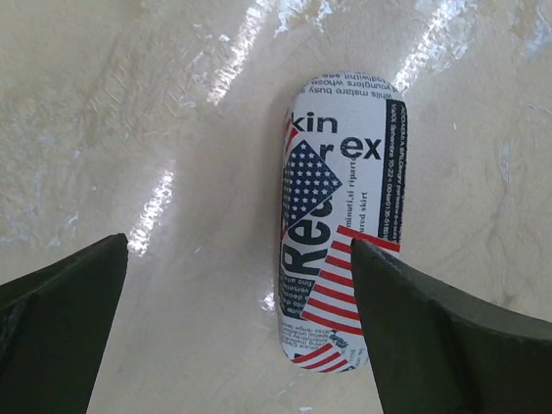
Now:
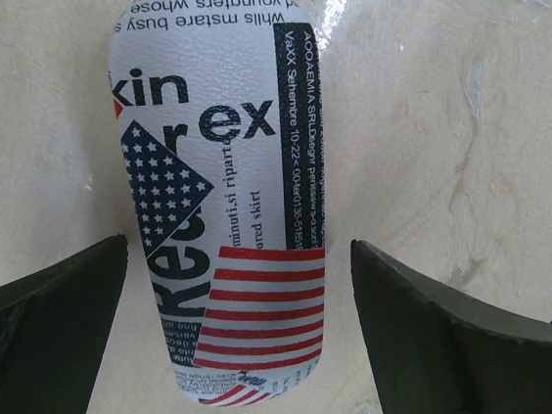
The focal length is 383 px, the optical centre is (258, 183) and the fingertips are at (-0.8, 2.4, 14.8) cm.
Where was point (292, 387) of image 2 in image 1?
[363, 362]
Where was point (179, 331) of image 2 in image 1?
[298, 286]
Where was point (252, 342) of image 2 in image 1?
[345, 304]
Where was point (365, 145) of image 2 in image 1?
[427, 189]
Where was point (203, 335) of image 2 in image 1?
[314, 291]
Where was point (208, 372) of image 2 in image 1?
[310, 325]
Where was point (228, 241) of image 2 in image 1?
[344, 222]
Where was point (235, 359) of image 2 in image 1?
[331, 317]
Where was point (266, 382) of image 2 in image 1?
[347, 346]
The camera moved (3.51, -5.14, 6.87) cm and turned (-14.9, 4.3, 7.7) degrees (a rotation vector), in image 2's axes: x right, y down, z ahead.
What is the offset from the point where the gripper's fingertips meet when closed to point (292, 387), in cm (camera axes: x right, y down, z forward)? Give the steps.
Same point in image 1: (363, 362)
Lens distortion: small
With the camera's turn undone = (363, 362) rotated by (14.9, -4.3, -7.7) degrees = (340, 238)
Shift in y = 238 - 387 = -149 px
Pixels from centre = 238 - 183 = 55 px
Depth = (focal length * move down - pixels from centre * move ahead) / shift = (383 * (-5.14) - 55 * 6.87) / (-149) = (-1968.62 - 377.85) / (-149) = -2346.47 / (-149) = 15.7 cm
Right of the camera = (x - centre x) * depth / focal length = (292 - 258) * 15.7 / 383 = 1.4 cm
Down from the camera = (y - centre y) * depth / focal length = (387 - 183) * 15.7 / 383 = 8.4 cm
Offset = (right, down, depth) - fingertips = (1.4, 8.4, 15.7) - (-0.8, 2.4, 14.8) = (2.2, 6.0, 0.9) cm
Between the fingers? no
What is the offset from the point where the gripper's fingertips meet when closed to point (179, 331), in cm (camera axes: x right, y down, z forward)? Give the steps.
Same point in image 1: (298, 286)
Lens distortion: small
With the camera's turn undone = (298, 286) rotated by (14.9, -4.3, -7.7) degrees = (275, 180)
Shift in y = 180 - 331 = -151 px
Pixels from centre = 180 - 183 = -3 px
Depth = (focal length * move down - pixels from centre * move ahead) / shift = (383 * (-5.14) - (-3) * 6.87) / (-151) = (-1968.62 - (-20.61)) / (-151) = -1948.01 / (-151) = 12.9 cm
Right of the camera = (x - centre x) * depth / focal length = (179 - 258) * 12.9 / 383 = -2.7 cm
Down from the camera = (y - centre y) * depth / focal length = (331 - 183) * 12.9 / 383 = 5.0 cm
Offset = (right, down, depth) - fingertips = (-2.7, 5.0, 12.9) - (-0.8, 2.4, 14.8) = (-1.9, 2.6, -1.9) cm
Between the fingers? maybe
